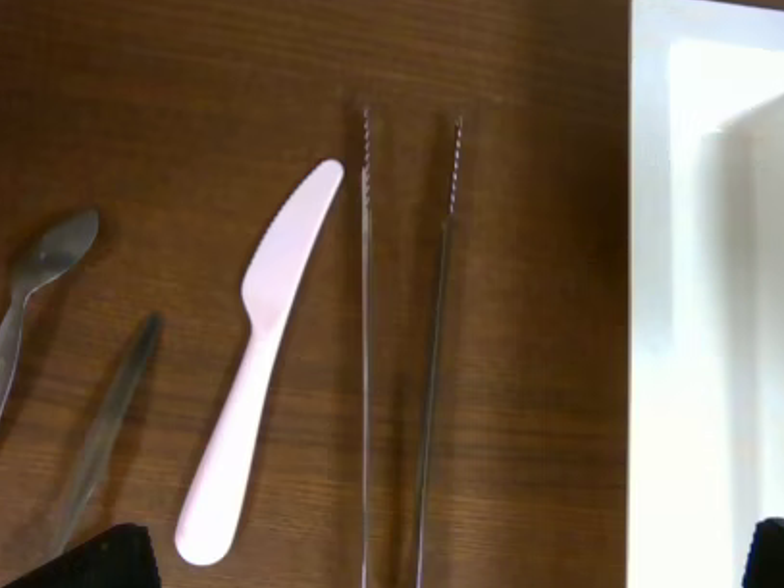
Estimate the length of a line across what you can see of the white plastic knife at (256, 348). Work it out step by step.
True span ≈ 16.3 cm
Opposite edges: (193, 561), (308, 175)
Span in pixels = √((308 − 193)² + (561 − 175)²) = 403 px
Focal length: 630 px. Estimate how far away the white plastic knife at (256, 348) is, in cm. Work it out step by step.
Distance from the camera = focal length × true span / span in pixels = 630 × 16.3 / 403 = 25.5 cm
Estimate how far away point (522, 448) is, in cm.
26.3
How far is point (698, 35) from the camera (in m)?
0.250
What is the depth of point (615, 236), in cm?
28.5
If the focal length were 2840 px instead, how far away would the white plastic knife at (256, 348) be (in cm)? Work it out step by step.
Distance from the camera = focal length × true span / span in pixels = 2840 × 16.3 / 403 = 114.9 cm
